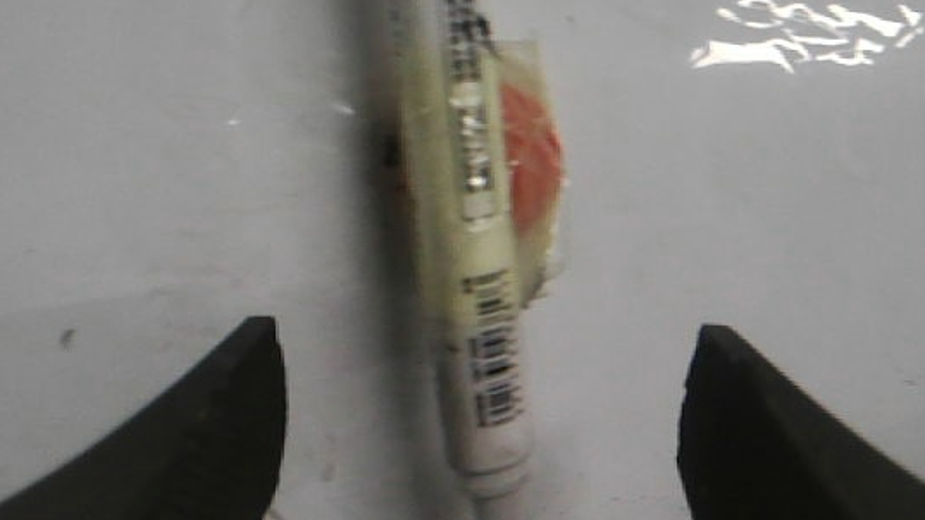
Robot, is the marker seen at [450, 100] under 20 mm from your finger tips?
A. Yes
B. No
B.
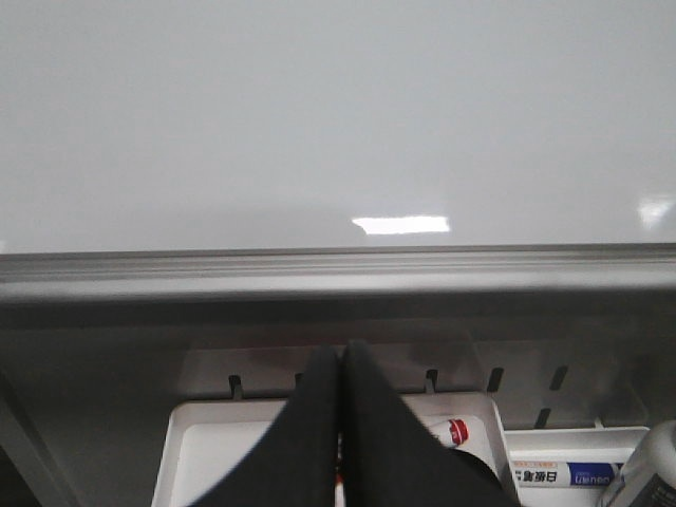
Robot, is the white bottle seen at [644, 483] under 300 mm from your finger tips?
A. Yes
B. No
A.
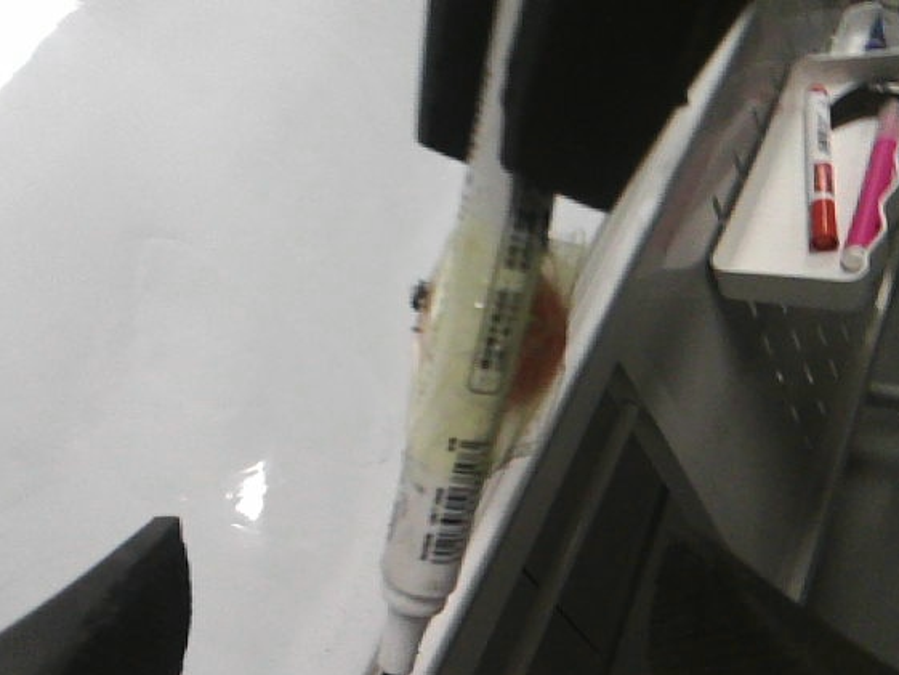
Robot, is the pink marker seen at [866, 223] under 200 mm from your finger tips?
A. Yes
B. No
B.
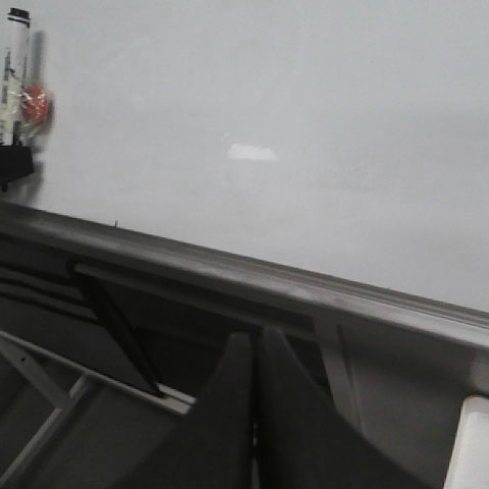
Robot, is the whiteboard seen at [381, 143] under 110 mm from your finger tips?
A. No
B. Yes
A.
